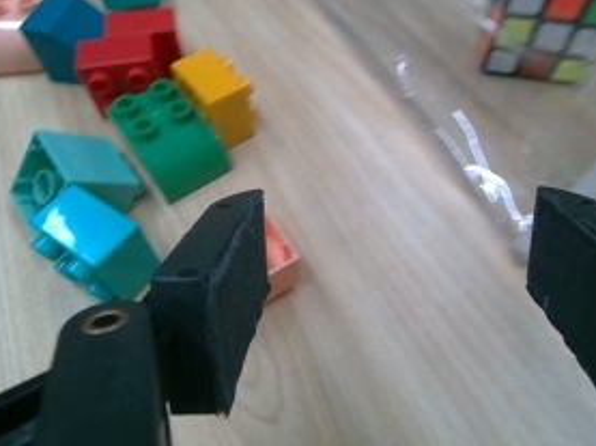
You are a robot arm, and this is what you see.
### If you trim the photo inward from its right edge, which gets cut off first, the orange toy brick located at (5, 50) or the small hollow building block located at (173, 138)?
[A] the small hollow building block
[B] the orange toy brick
A

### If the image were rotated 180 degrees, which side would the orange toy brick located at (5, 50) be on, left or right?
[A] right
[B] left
A

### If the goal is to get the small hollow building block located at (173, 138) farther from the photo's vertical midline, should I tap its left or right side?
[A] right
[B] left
A

